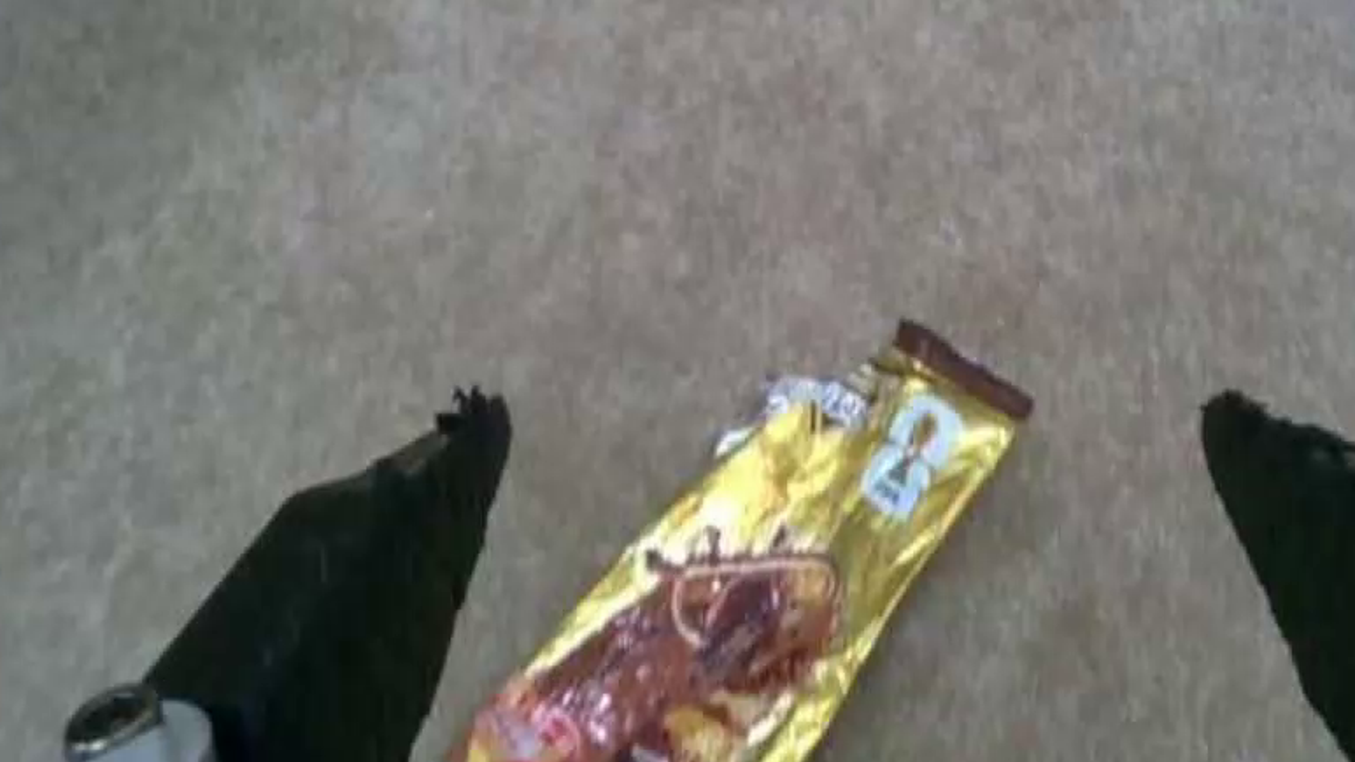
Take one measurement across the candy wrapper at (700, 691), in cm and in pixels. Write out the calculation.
True span ≈ 7.2 cm
Edges: (573, 610), (806, 759)
Apparent span = √((806 − 573)² + (759 − 610)²) = 277 px
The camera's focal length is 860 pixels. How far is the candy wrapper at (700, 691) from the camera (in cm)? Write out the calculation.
Distance = focal length × true span / apparent span = 860 × 7.2 / 277 = 22.4 cm
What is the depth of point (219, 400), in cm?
26.0
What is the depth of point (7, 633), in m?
0.230
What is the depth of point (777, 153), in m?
0.313
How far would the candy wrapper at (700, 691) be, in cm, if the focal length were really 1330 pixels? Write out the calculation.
Distance = focal length × true span / apparent span = 1330 × 7.2 / 277 = 34.6 cm
